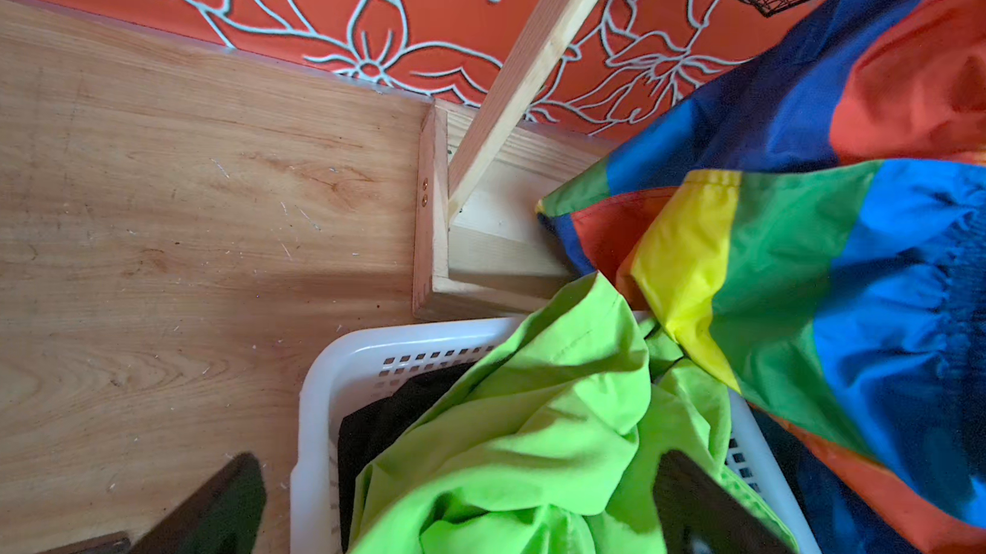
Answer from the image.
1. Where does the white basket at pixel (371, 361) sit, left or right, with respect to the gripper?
left
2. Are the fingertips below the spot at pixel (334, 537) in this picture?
no
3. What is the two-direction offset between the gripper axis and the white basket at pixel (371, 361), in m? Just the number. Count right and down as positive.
[-0.051, 0.080]
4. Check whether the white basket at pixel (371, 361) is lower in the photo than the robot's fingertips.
no
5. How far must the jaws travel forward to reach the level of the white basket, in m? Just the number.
0.124
